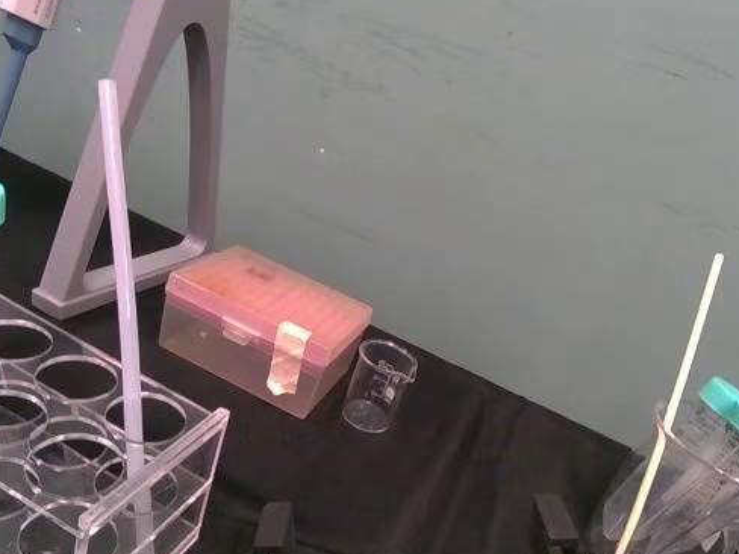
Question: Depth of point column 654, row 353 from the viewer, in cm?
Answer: 71.5

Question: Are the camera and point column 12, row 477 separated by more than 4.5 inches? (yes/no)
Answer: yes

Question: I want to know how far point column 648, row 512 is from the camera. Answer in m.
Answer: 0.315

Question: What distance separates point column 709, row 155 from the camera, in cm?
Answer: 64.3

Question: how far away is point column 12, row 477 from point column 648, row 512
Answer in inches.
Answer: 11.9

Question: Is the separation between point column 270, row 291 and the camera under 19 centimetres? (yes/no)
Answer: no

